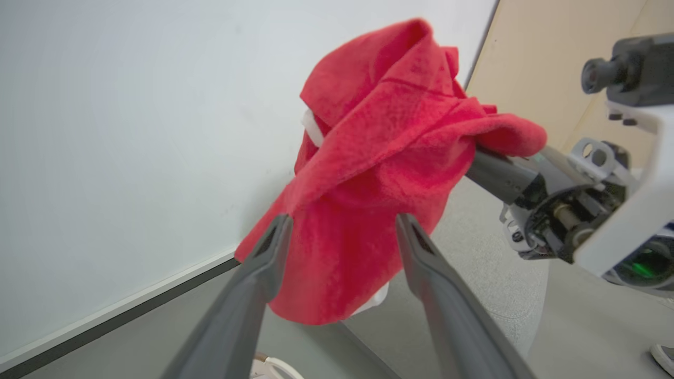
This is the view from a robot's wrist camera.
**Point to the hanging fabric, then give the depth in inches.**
(x=368, y=184), 5.1 inches

